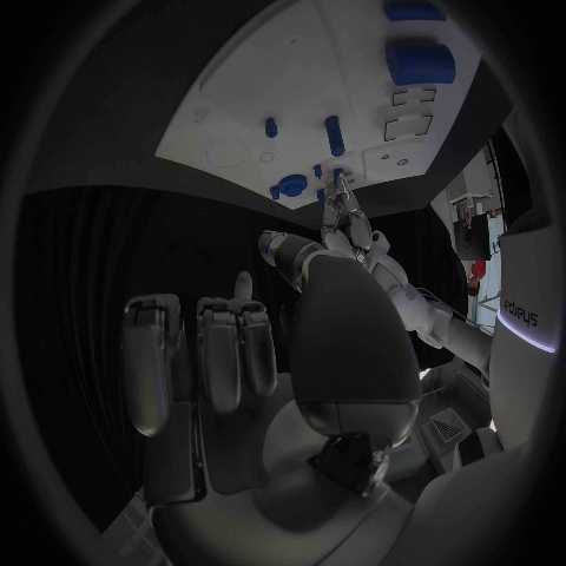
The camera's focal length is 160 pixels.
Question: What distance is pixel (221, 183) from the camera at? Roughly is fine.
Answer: 28 cm

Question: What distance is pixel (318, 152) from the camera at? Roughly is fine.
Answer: 22 cm

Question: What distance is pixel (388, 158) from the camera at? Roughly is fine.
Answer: 22 cm

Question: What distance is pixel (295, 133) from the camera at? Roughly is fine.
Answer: 16 cm

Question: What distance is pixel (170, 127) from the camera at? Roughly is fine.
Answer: 12 cm

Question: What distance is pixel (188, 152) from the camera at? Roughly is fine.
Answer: 17 cm

